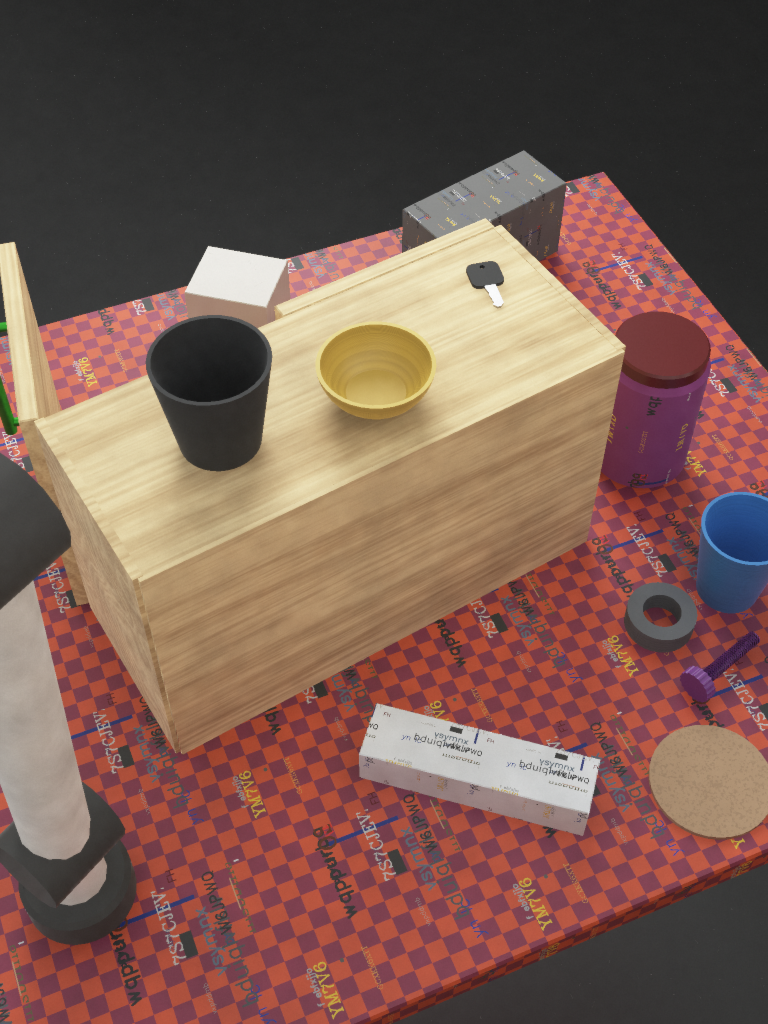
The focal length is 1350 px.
1. How far does the surface at (585,449) lie from the point of view of this shot in cm?
Approx. 106.6cm
2. If I'm looking through this camera, how far away is the coaster seen at (710,782) in cm?
Approx. 103.3cm
3. Could you tell me how far apart the key seen at (487,279) and the surface at (401,67) really are in cm?
Approx. 232.0cm
4. I'm trying to figure out if the surface at (731,559) or the surface at (401,67) is closer to the camera. Which?
The surface at (731,559)
5. what's the real distance the coaster seen at (710,782) to the cup seen at (740,540)
I need it in cm.
Approx. 21.8cm
6. From the camera, how far is the cup seen at (740,540) in cm?
Approx. 113.9cm
7. In this photo, does the surface at (396,750) lie less than 40cm from the point the shot was taken from?
No
